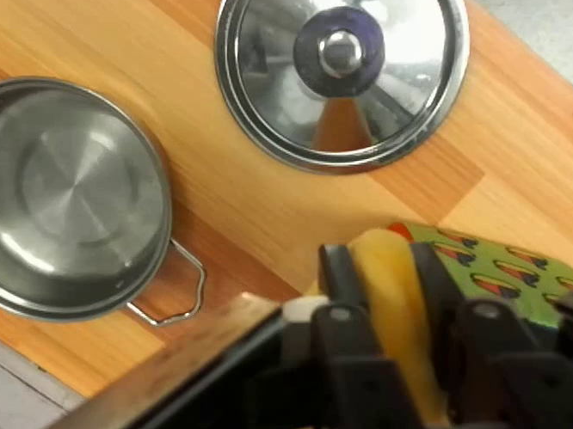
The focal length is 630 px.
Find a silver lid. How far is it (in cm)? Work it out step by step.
Pixel: (341, 45)
Endpoints: (215, 44), (468, 44)
Apparent span = 468 − 215 = 253 px
Physical span ≈ 10.1 cm
Depth = focal length × physical span / apparent span = 630 × 10.1 / 253 = 25.2 cm
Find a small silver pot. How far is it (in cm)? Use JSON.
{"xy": [44, 179], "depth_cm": 27.5}
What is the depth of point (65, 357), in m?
0.297
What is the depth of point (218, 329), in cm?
11.7
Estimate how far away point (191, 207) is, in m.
0.281
